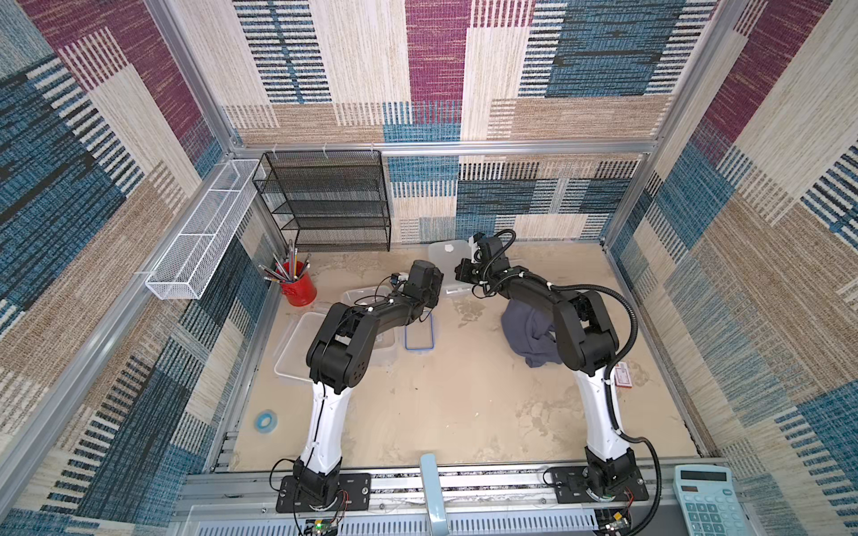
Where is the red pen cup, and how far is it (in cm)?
(298, 285), 101.3 cm
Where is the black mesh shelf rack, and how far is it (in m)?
(324, 197), 1.112 m
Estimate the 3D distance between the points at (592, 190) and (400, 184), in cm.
62.1
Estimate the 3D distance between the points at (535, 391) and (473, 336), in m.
0.22
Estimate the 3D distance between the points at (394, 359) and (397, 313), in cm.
25.8
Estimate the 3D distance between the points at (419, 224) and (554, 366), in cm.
64.0
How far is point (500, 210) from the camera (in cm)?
116.4
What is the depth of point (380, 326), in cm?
59.8
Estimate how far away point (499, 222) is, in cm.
120.5
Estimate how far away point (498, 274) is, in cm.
80.7
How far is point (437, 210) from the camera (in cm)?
115.4
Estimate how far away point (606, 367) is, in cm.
60.5
